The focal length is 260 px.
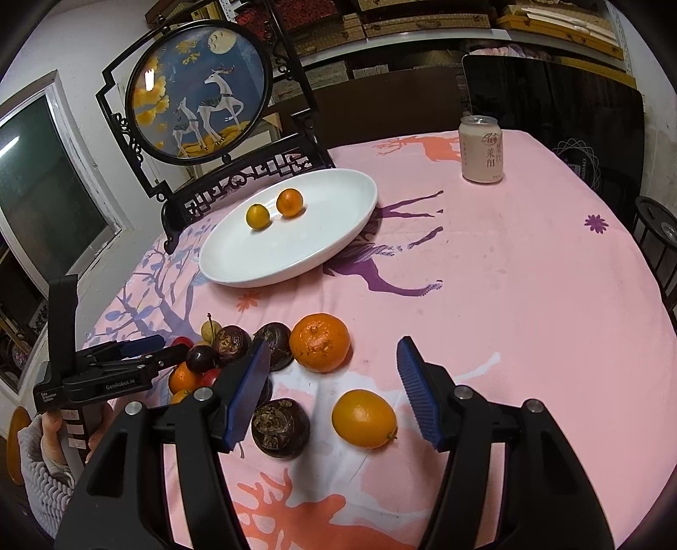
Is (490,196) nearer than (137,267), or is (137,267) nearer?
(490,196)

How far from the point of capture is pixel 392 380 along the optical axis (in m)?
0.172

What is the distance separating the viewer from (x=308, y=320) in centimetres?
19.3

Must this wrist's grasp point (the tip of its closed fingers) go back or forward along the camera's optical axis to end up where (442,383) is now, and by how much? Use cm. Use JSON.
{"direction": "back", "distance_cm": 4.6}

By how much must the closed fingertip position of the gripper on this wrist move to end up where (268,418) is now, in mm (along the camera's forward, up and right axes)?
(21, -57, -45)

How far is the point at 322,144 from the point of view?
1.426ft

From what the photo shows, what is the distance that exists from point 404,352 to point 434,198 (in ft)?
0.847

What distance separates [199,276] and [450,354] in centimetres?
33.7

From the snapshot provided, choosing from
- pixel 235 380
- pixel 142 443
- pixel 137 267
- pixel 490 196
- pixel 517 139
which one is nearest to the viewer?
pixel 142 443

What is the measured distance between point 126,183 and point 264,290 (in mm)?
1336

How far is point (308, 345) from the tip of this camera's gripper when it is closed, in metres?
0.055

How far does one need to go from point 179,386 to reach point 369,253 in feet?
0.764

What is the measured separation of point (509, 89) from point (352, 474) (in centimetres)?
242.9

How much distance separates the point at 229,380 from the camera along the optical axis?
85mm

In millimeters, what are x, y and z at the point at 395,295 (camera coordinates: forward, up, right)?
(225, -17, 54)

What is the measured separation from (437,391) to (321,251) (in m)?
0.178

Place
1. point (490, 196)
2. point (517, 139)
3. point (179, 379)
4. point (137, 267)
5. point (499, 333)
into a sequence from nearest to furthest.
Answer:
point (499, 333) → point (179, 379) → point (490, 196) → point (517, 139) → point (137, 267)

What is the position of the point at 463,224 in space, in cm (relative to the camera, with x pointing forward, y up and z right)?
(25.9, 5.8, 14.2)

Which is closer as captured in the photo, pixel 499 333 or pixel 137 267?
pixel 499 333

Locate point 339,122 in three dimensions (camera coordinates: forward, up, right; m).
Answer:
(1.021, 0.685, 0.018)

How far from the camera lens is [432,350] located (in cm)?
17.8

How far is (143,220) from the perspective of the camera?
1.107 meters

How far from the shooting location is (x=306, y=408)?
0.574 feet

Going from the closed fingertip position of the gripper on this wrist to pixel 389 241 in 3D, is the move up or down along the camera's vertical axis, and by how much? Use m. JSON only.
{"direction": "up", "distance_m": 0.074}

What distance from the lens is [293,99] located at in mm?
992

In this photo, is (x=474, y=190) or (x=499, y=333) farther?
(x=474, y=190)

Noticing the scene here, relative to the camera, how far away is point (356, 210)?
0.328 metres
